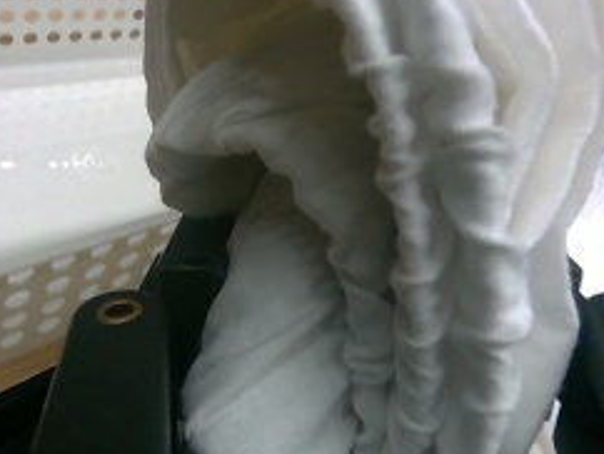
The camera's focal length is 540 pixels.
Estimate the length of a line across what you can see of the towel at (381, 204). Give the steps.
Real size: about 6.2 cm
Edges: (170, 204), (580, 204)
Size in the image = 580 - 170 = 410 px
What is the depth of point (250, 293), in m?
0.076
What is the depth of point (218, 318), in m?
0.076
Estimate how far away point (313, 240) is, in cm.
7.7
